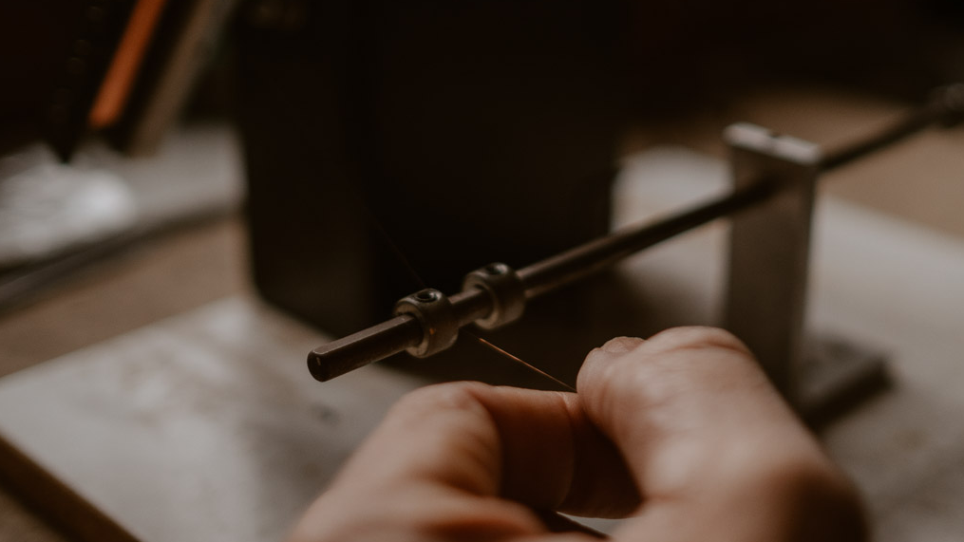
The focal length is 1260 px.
Prompt: For this image, determine the depth of the thin wire at (526,364). Round it. Answer in a sentence.
Response: The distance from the camera to the thin wire at (526,364) is 29cm.

Prompt: What's the depth of the black machine at (427,4) in this frame? Round it. Answer in a sentence.
Response: The scene depth at the black machine at (427,4) is 45cm.

Prompt: how far the black machine at (427,4) from the metal rod at (660,229)
Round it. Reply in plain English.
Response: Straight-line distance, the black machine at (427,4) to the metal rod at (660,229): 13cm.

